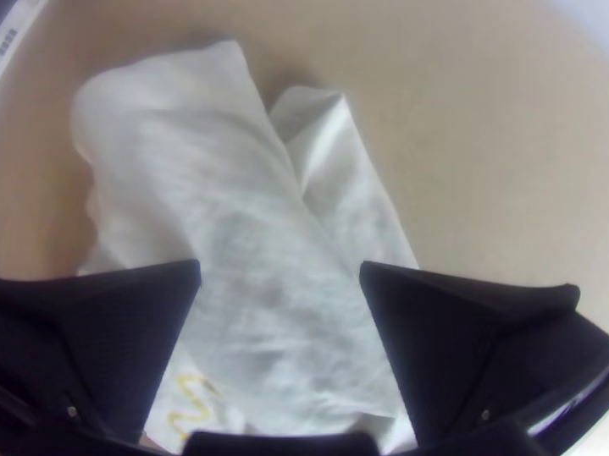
Compute the norm of the vector from pixel (185, 41) to the yellow squiggle near (203, 412). Roughly is fine. -> 25 cm
the depth at pixel (373, 387)? Roughly is fine. -> 13 cm
Nearer to camera: pixel (42, 132), or pixel (268, 106)? -> pixel (268, 106)
Calculate the distance from pixel (312, 90) to pixel (373, 387). Roughly is fine. -> 16 cm
Depth-wise, pixel (185, 41) or pixel (377, 233): which comes first? -> pixel (377, 233)
